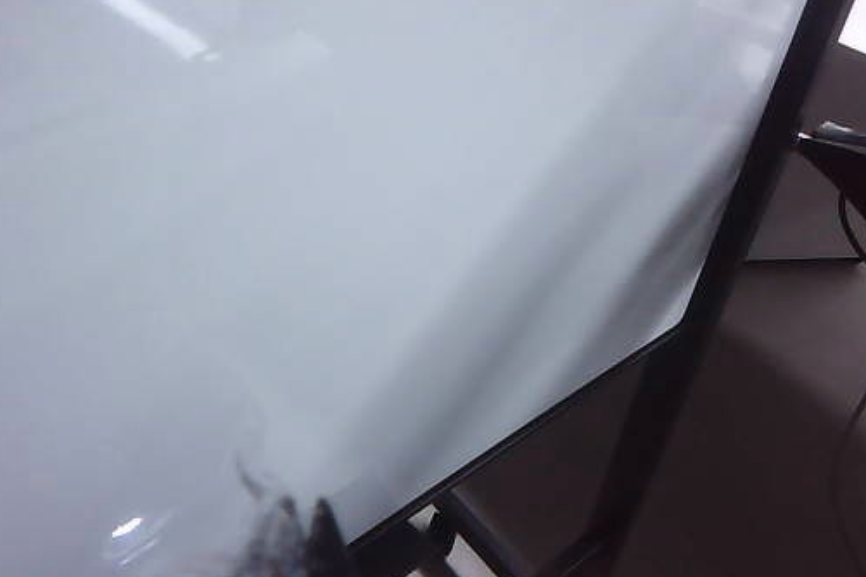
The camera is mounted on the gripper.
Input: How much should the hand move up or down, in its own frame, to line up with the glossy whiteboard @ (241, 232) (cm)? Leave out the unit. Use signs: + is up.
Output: -8.4
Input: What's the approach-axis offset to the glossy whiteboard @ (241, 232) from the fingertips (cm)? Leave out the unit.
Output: 21.6
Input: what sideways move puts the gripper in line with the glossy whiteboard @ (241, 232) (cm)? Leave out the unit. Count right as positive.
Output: -4.9
